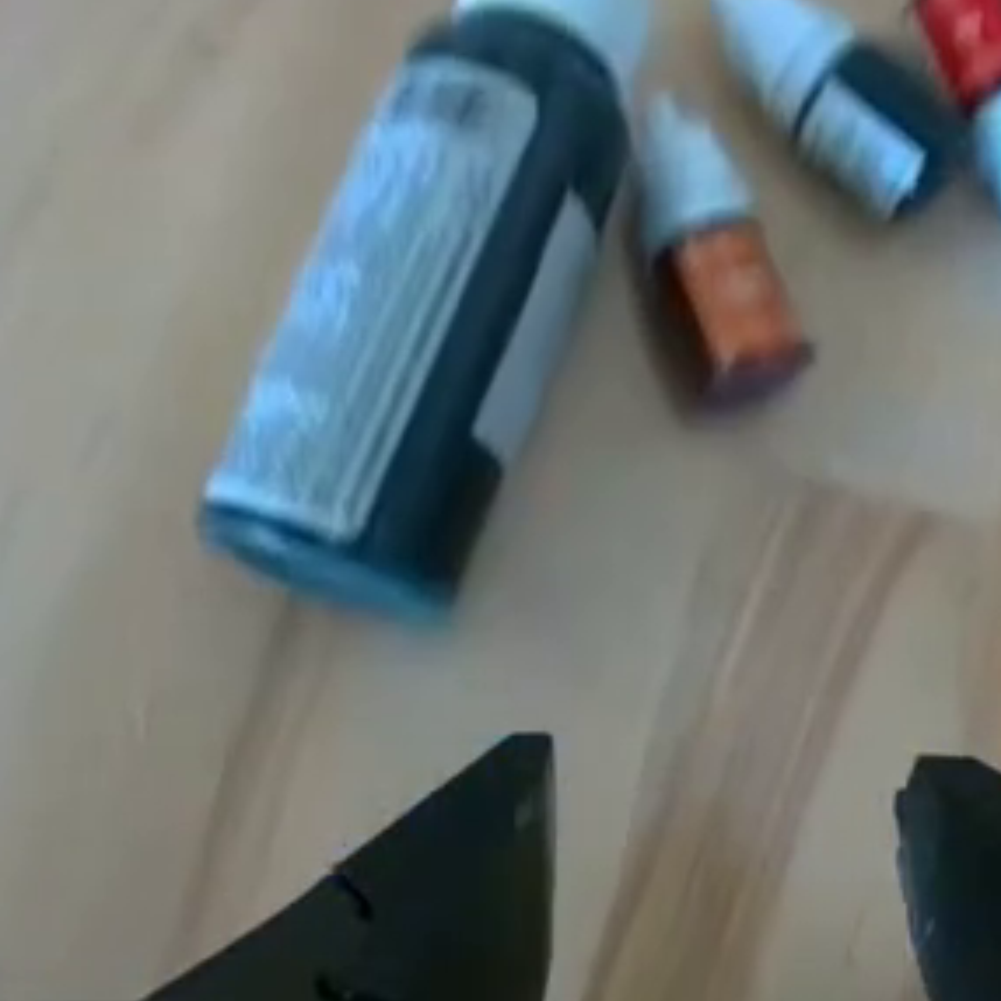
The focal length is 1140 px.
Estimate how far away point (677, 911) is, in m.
0.17
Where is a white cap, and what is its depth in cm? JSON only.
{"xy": [607, 15], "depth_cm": 16.6}
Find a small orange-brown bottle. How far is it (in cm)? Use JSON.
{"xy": [740, 351], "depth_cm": 17.3}
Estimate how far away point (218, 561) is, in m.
0.17
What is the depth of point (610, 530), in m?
0.18
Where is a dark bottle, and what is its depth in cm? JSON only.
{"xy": [421, 337], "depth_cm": 14.9}
